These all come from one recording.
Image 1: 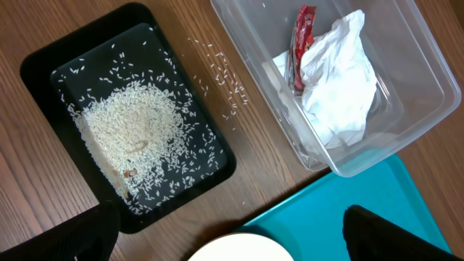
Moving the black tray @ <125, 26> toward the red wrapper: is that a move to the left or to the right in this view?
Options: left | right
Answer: right
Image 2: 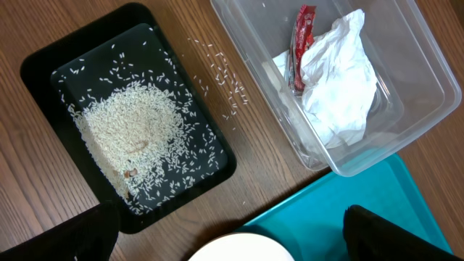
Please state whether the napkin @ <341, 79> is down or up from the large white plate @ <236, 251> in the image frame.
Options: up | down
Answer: up
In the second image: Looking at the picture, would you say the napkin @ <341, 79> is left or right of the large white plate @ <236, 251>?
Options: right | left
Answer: right
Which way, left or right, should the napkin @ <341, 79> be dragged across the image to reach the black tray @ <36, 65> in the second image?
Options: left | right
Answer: left
